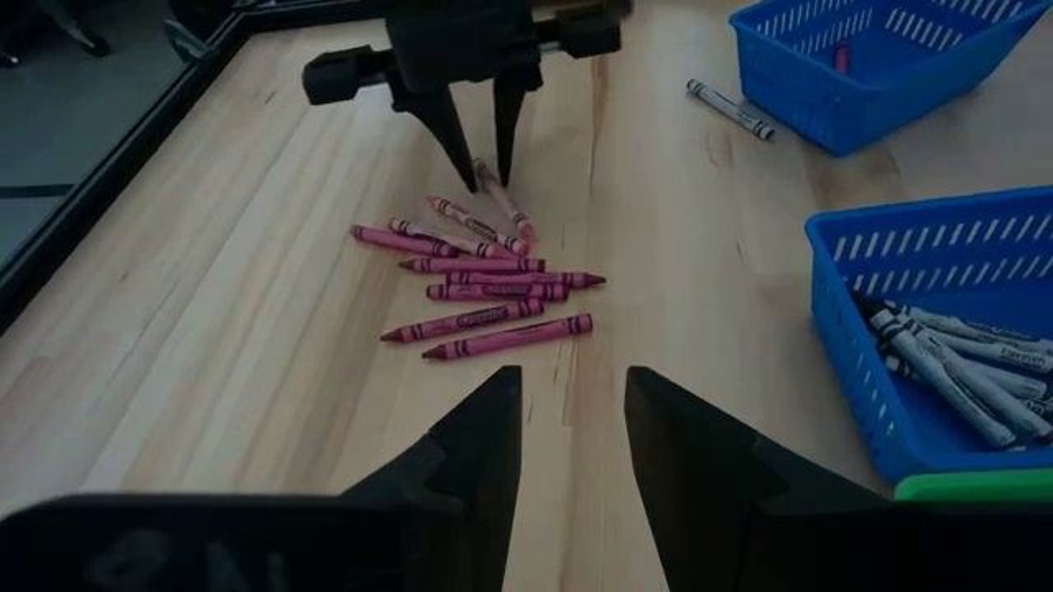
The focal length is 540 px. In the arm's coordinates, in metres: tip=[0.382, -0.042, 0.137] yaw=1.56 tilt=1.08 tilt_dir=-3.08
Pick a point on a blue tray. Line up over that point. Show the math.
Blue tray: pixel (859, 385)
Going straight down, the gripper lands at: (606, 574)
Error right in the picture ≈ 0.106 m
Error up in the picture ≈ 0.056 m
Picture right, in the arm's axes = (cos(yaw), sin(yaw)) = (cos(1.56), sin(1.56)) = (0.011, 1.000)
Picture up, in the arm's axes = (-sin(yaw), cos(yaw)) = (-1.000, 0.011)
Move = error right * picture right + error up * picture up = 0.106 * (0.011, 1.000) + 0.056 * (-1.000, 0.011) = (-0.055, 0.107) m
New position = tip + move = (0.382, -0.042) + (-0.055, 0.107) = (0.327, 0.065) m
Length of the move = sqrt((-0.055)^2 + 0.107^2) = 0.120 m
Lined up to begin with (within 0.02 m)? 0.120 >= 0.02, so no
